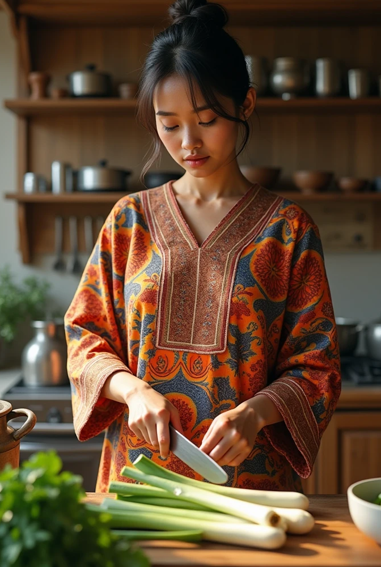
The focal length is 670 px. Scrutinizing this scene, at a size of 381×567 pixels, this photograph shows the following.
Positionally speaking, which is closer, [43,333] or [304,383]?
[304,383]

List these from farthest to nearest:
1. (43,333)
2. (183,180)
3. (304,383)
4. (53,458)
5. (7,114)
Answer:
(7,114), (43,333), (183,180), (304,383), (53,458)

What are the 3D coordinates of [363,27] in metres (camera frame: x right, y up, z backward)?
(0.76, 1.12, -2.91)

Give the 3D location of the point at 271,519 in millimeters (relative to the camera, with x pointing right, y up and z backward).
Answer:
(105, -306, -862)

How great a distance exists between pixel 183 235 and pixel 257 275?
0.18 m

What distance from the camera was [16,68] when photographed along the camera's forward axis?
116 inches

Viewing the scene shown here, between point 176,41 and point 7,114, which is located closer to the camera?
point 176,41

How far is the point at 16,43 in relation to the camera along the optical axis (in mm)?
2949

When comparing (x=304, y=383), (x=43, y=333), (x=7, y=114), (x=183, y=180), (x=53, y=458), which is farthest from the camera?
(x=7, y=114)

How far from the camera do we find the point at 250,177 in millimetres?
2749

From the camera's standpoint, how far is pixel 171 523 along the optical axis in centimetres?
88

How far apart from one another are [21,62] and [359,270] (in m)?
1.74

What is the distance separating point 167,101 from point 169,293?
363 mm

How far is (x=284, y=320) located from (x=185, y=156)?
376 mm

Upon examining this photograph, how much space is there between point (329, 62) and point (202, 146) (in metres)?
1.76

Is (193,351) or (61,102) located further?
(61,102)

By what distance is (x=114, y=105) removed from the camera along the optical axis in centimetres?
272

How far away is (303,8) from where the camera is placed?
267 centimetres

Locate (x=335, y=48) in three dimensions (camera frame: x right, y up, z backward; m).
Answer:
(0.64, 1.03, -2.92)

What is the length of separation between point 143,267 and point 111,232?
0.11 metres

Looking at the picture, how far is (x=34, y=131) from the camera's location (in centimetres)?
296

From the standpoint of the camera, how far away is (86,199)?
272 centimetres

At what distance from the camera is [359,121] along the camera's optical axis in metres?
2.93
